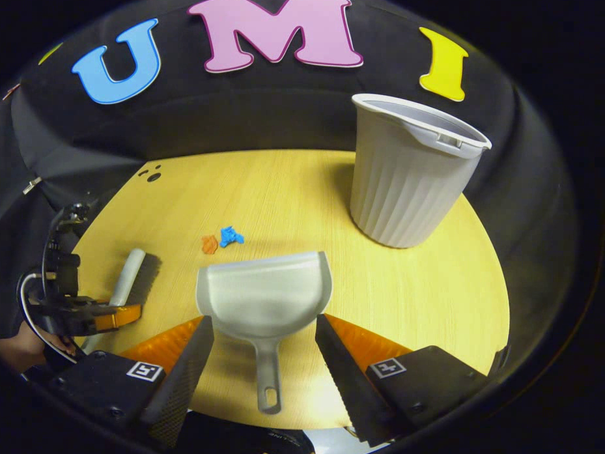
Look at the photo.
depth of the point at (236, 98)
A: 42.4 cm
B: 84.6 cm
A: 42.4 cm
depth of the point at (181, 261)
A: 63.5 cm
B: 123.0 cm
C: 32.8 cm
D: 16.9 cm
C: 32.8 cm
depth of the point at (111, 202)
A: 25.9 cm
B: 47.2 cm
B: 47.2 cm
depth of the point at (152, 362)
A: 46.6 cm
B: 11.8 cm
C: 5.9 cm
D: 23.5 cm
C: 5.9 cm
